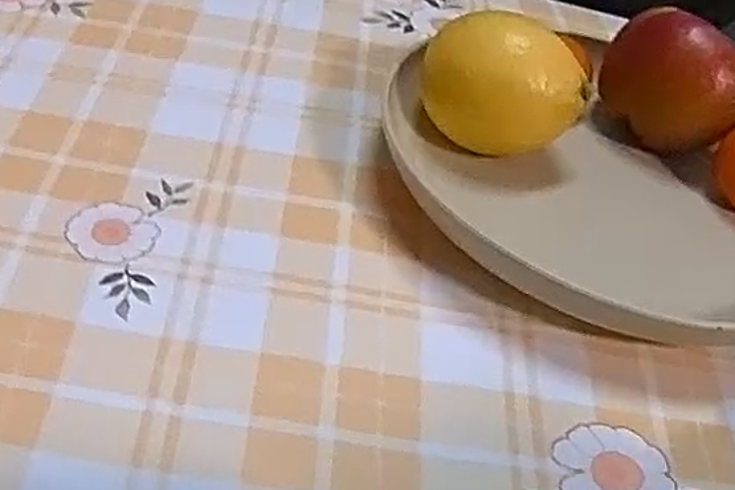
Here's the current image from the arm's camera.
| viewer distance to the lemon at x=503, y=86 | 14.2 in |
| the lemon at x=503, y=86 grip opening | 2.5 in |
